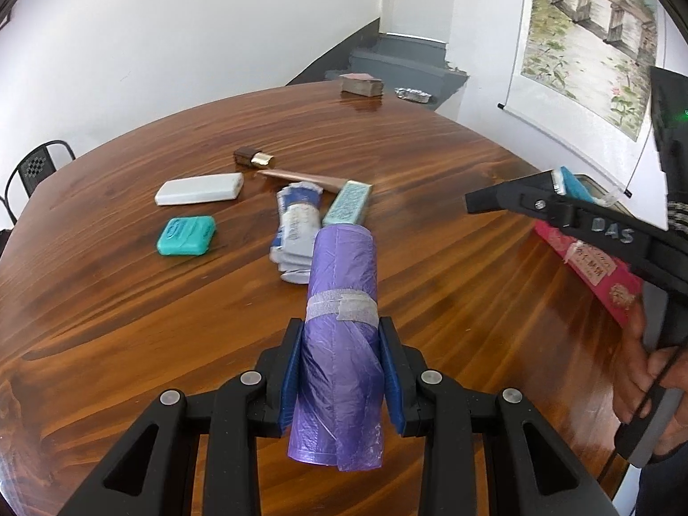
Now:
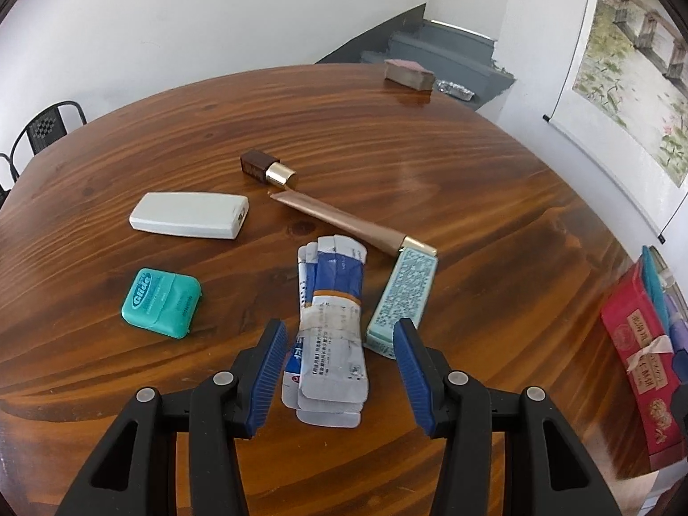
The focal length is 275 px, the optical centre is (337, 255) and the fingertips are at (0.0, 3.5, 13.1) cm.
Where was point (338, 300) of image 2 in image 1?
[303, 205]
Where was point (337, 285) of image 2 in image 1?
[303, 200]
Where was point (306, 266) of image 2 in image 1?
[284, 197]
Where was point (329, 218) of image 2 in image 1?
[299, 177]
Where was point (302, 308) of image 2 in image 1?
[282, 215]
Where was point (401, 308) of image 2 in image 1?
[345, 209]
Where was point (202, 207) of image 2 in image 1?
[210, 182]
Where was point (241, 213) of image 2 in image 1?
[238, 182]
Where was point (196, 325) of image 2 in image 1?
[213, 246]
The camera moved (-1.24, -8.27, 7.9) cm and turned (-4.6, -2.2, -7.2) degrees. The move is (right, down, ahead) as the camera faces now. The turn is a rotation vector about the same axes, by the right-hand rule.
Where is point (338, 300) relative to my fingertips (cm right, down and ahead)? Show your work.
Same point in image 1: (303, 205)
Lens distortion: small
With the camera's turn undone = (303, 205) rotated by (4.6, 2.2, 7.2) degrees = (321, 179)
Parallax in y = 179 - 300 = -121 px
Pixels from centre = 179 - 255 = -76 px
Depth = (focal length · move down - pixels from centre · move ahead) / parallax = (275 · (-8.27) - (-76) · 7.9) / (-121) = (-2274.25 - (-600.4)) / (-121) = -1673.85 / (-121) = 13.8 cm
Right of the camera = (x - centre x) · depth / focal length = (338 - 337) · 13.8 / 275 = 0.1 cm
Down from the camera = (y - centre y) · depth / focal length = (300 - 255) · 13.8 / 275 = 2.3 cm
From the fingertips = (right, down, depth) - fingertips = (0.1, 2.3, 13.8) - (0.0, 3.5, 13.1) = (0.1, -1.2, 0.7) cm
If I closed now, would that point be between the fingertips? maybe
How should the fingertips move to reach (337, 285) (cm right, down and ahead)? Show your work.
Same point in image 1: (303, 200)
Lens distortion: small
With the camera's turn undone = (303, 200) rotated by (4.6, 2.2, 7.2) degrees = (322, 174)
Parallax in y = 174 - 285 = -111 px
Pixels from centre = 174 - 255 = -81 px
Depth = (focal length · move down - pixels from centre · move ahead) / parallax = (275 · (-8.27) - (-81) · 7.9) / (-111) = (-2274.25 - (-639.9)) / (-111) = -1634.35 / (-111) = 14.7 cm
Right of the camera = (x - centre x) · depth / focal length = (337 - 337) · 14.7 / 275 = 0.0 cm
Down from the camera = (y - centre y) · depth / focal length = (285 - 255) · 14.7 / 275 = 1.6 cm
From the fingertips = (right, down, depth) - fingertips = (0.0, 1.6, 14.7) - (0.0, 3.5, 13.1) = (0.0, -1.9, 1.6) cm
If I closed now, would that point be between the fingertips? no
